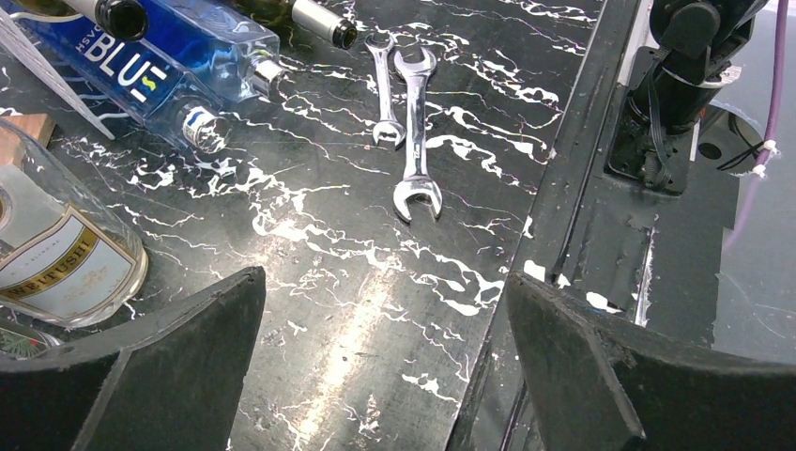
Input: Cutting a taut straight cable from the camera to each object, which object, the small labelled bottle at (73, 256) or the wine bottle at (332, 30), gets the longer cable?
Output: the wine bottle
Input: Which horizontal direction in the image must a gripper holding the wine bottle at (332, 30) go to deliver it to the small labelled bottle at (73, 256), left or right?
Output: left
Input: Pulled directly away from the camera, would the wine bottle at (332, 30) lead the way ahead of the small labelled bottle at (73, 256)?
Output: yes
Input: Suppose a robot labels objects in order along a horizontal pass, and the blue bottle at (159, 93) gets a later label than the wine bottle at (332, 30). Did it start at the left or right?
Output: right
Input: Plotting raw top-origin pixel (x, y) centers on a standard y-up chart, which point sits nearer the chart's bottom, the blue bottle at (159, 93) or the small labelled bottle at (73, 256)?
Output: the blue bottle
